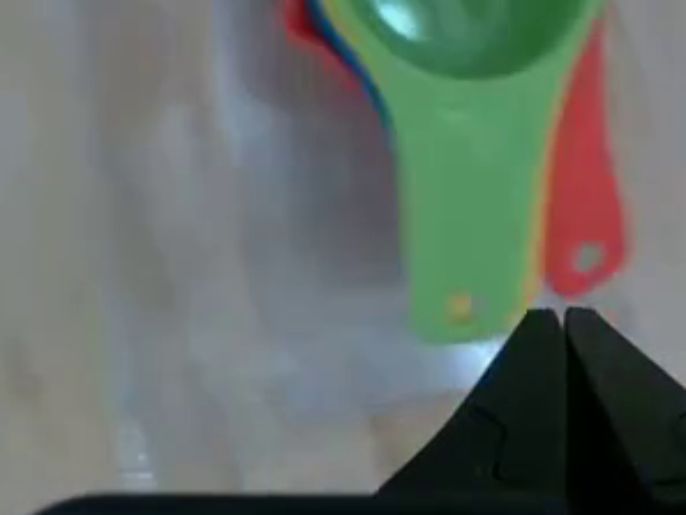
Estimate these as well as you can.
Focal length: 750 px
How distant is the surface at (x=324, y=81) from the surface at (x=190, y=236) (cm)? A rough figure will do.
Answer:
Straight line: 6 centimetres.
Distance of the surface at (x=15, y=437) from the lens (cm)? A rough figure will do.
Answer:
Maybe 25 centimetres.
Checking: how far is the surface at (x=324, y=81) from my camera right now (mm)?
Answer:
It's 245 millimetres away.
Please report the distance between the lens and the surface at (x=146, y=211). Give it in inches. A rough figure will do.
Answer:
Around 10 inches.
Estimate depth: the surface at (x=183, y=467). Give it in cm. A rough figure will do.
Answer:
Somewhere near 25 centimetres.
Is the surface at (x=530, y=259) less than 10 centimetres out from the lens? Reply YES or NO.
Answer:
NO
